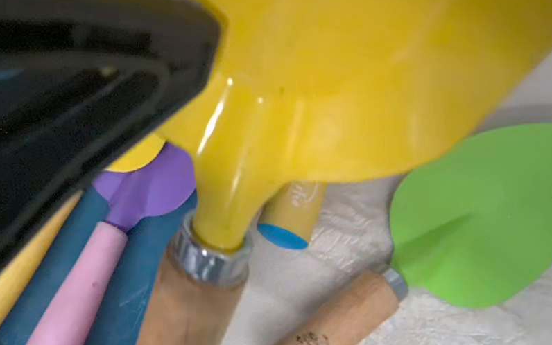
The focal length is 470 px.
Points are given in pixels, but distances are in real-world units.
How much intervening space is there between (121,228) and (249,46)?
0.16 meters

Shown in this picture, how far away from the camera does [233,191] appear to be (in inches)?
4.35

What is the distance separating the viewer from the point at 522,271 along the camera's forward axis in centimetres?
25.5

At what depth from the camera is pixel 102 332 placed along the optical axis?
0.23 m

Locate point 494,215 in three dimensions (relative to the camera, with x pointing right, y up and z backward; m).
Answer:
(0.107, -0.021, -0.257)

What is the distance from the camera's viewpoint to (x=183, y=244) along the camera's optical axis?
0.12 meters

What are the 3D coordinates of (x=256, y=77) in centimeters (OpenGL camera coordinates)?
(-0.5, 1.9, -10.1)

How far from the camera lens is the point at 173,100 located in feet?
0.29

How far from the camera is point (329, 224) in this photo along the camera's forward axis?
0.835 feet

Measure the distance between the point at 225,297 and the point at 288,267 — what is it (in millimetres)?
129

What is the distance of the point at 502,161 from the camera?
261mm

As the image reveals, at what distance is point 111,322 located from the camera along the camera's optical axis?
9.22 inches

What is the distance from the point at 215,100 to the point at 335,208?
160mm

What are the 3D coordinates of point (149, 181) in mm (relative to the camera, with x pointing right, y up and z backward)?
(-68, -4, -240)

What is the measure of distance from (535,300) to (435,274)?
0.05 m

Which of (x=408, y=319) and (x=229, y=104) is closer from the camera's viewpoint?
(x=229, y=104)

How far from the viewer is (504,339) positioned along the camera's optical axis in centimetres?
25.2

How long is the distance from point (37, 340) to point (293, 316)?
0.13 m

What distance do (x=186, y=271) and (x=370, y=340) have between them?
0.15 m
